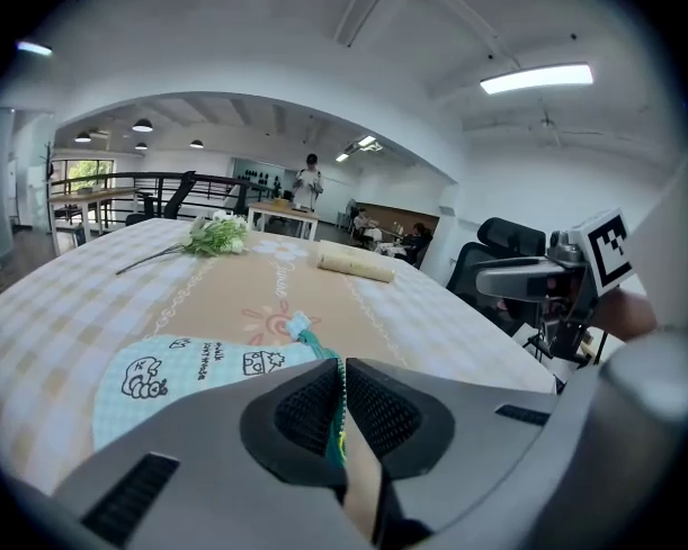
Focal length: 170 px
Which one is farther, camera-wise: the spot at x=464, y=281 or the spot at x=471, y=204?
The spot at x=471, y=204, by depth.

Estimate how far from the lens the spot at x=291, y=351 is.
I'd say 0.171 m.

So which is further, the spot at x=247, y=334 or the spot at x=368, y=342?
That would be the spot at x=368, y=342.

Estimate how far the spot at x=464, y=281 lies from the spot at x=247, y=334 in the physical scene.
Just about 1.073 m.

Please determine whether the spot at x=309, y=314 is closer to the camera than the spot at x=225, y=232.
Yes

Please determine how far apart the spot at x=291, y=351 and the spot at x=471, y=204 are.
Around 3.837 m, point to point.

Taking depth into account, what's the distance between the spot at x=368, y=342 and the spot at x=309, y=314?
Roughly 0.102 m in a straight line.

